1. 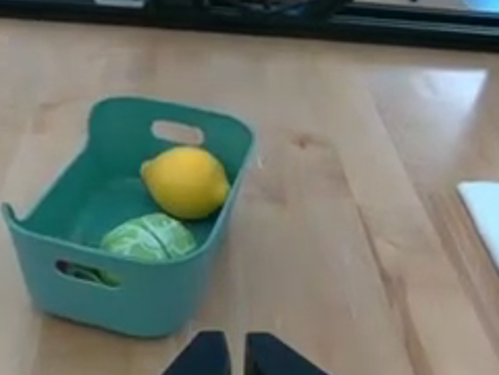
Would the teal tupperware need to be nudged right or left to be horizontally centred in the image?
right
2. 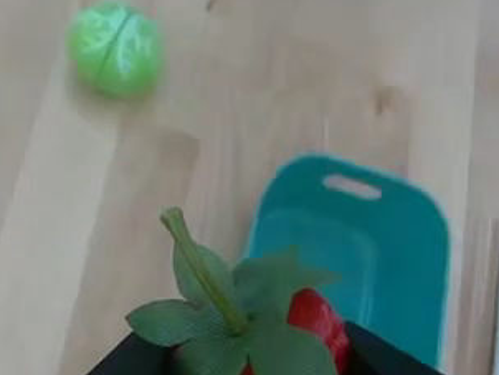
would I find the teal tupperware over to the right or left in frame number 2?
right
